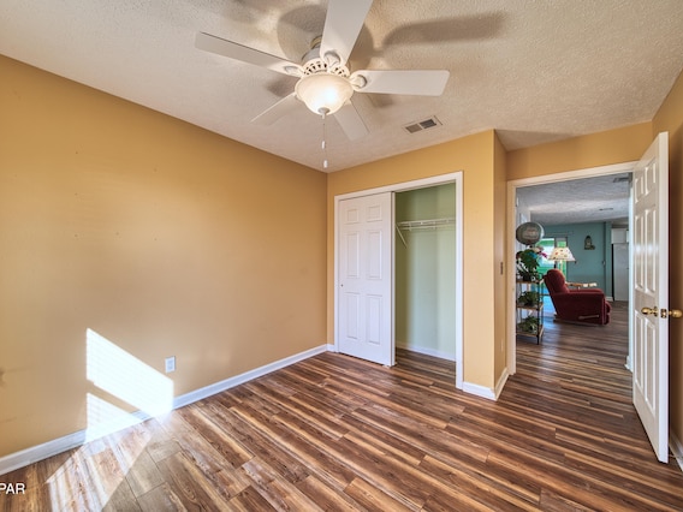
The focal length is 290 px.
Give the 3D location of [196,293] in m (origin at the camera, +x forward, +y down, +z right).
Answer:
(2.53, 0.35, -1.34)

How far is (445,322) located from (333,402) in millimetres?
1902

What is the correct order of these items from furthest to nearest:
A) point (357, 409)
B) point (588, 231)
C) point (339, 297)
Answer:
point (588, 231) → point (339, 297) → point (357, 409)

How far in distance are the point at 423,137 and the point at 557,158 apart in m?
1.34

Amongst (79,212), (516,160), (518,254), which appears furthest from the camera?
(518,254)

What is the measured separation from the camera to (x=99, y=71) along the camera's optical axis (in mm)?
1757

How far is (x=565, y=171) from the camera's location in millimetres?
2932

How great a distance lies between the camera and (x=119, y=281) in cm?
206

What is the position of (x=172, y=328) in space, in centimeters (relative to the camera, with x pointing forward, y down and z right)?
(236, 63, -146)

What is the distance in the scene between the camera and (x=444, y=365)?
349cm

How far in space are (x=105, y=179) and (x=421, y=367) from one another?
3.57m

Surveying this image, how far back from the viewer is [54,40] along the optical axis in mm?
1496

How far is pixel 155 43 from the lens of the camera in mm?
1542

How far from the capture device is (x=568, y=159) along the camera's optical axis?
2919 millimetres

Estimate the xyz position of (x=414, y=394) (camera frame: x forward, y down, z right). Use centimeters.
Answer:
(276, 132, 67)

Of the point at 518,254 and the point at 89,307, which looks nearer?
the point at 89,307

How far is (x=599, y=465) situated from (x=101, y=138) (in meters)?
4.01

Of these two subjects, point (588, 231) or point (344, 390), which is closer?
point (344, 390)

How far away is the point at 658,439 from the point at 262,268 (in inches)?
129

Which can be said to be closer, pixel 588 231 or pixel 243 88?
pixel 243 88

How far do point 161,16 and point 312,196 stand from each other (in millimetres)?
2481

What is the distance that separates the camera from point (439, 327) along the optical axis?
12.6 feet

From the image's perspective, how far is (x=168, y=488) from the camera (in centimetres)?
157
